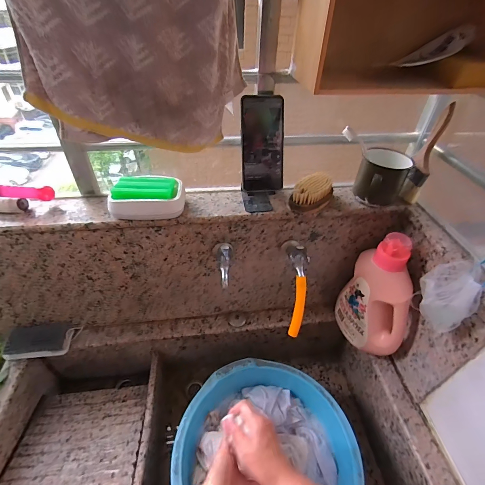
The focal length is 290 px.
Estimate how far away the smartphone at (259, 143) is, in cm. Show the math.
Edge pixels: (262, 94), (262, 191)
Physical size parallel to the image plane ~ 17.7 cm
Size in the image = 191 - 94 = 97 px
Depth = focal length * physical size / size in the image = 290 * 17.7 / 97 = 52.9 cm
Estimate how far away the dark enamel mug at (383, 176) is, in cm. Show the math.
Edge pixels: (391, 149), (372, 205)
Physical size parallel to the image plane ~ 12.1 cm
Size in the image = sqrt((391 - 372)**2 + (205 - 149)**2) = 59 px
Depth = focal length * physical size / size in the image = 290 * 12.1 / 59 = 59.5 cm
